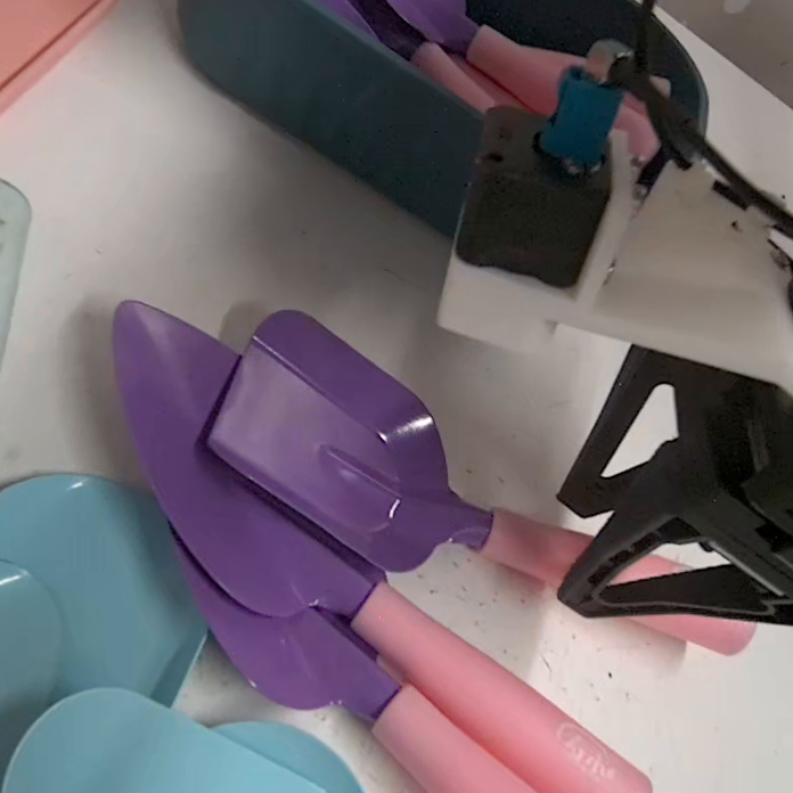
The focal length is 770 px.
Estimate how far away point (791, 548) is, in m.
0.18
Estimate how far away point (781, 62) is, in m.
0.63
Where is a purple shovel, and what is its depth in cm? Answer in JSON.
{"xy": [320, 427], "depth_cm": 25.3}
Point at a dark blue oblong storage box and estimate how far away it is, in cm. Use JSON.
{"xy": [297, 66], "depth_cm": 30.6}
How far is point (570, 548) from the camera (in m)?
0.28
